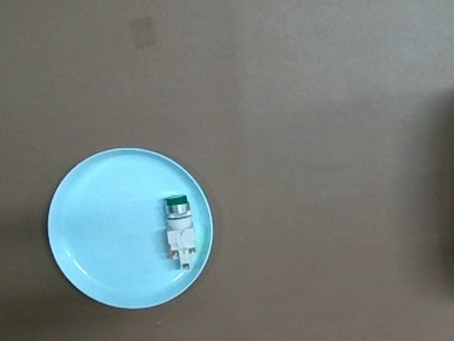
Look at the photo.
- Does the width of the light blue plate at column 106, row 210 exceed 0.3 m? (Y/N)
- N
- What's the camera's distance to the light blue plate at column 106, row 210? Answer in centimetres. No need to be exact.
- 59 cm
